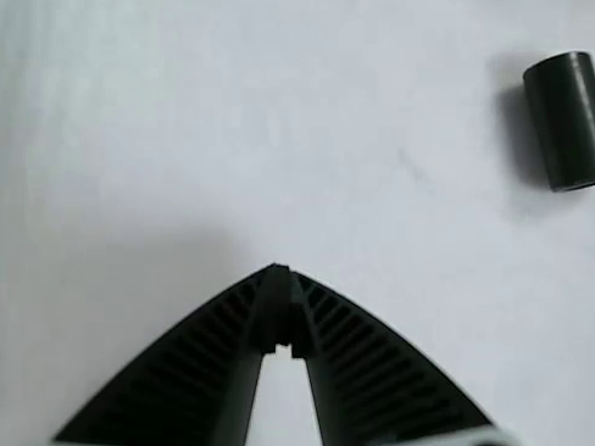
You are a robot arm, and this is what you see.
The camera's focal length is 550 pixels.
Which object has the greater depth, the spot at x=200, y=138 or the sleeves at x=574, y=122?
spot at x=200, y=138

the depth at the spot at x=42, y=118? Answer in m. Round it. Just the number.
0.16

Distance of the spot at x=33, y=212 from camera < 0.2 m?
Yes.

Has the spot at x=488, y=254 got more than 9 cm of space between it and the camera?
Yes.

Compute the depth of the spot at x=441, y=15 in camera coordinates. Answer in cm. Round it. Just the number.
16

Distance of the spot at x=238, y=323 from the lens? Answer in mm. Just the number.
112

